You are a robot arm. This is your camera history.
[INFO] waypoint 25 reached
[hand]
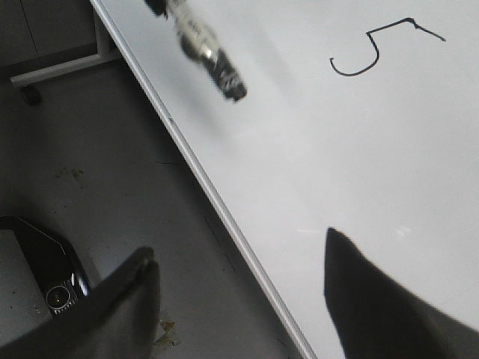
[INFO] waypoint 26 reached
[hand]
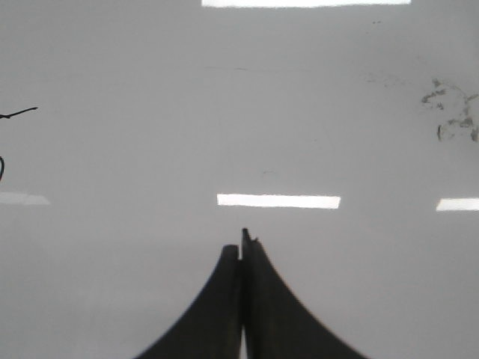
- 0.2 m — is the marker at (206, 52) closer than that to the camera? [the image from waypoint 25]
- no
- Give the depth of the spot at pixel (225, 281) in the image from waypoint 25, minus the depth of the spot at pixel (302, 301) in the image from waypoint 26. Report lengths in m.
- 0.821 m
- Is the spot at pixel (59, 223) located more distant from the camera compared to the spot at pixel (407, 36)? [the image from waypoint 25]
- yes
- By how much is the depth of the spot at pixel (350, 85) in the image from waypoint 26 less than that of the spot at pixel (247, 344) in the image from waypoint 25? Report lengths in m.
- 0.744 m
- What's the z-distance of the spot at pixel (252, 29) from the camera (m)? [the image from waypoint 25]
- 0.424 m
